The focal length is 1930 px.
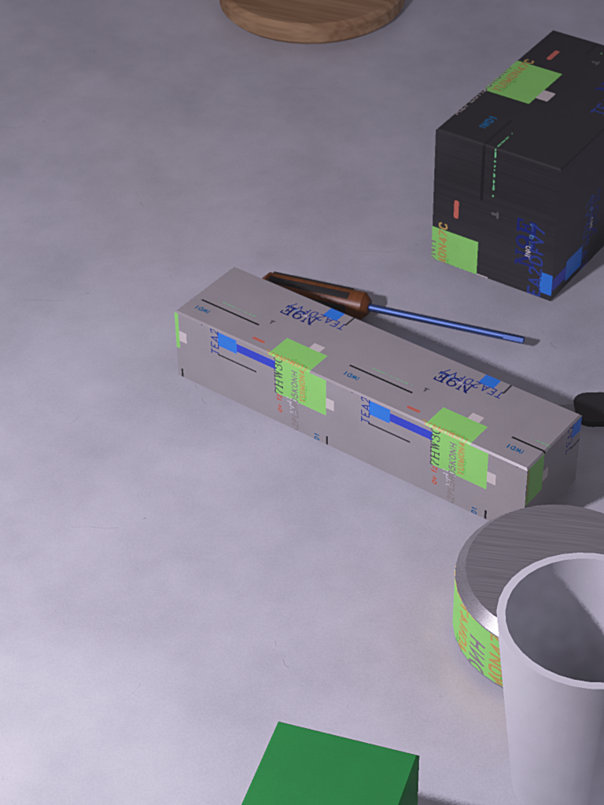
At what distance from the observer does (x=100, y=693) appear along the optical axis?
76.3cm

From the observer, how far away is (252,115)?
1105mm

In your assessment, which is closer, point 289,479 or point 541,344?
point 289,479

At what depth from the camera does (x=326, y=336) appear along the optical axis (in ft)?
2.879

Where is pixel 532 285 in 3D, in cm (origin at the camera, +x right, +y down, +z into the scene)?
(11.5, -5.8, 96.2)

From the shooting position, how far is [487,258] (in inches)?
38.16

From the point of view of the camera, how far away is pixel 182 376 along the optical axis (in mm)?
917

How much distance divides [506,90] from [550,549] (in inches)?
11.52

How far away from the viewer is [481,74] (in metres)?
1.138

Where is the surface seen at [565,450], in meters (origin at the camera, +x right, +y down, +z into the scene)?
(0.114, 0.021, 0.833)

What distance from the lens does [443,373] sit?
33.69 inches

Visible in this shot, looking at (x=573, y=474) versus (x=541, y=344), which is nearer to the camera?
(x=573, y=474)

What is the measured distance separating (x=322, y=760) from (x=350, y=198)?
43.7 cm

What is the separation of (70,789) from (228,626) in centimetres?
10.2

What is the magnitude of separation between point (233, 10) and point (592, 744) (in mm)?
641

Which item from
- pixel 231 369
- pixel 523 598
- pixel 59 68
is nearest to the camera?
pixel 523 598

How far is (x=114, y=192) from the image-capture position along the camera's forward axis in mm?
1044
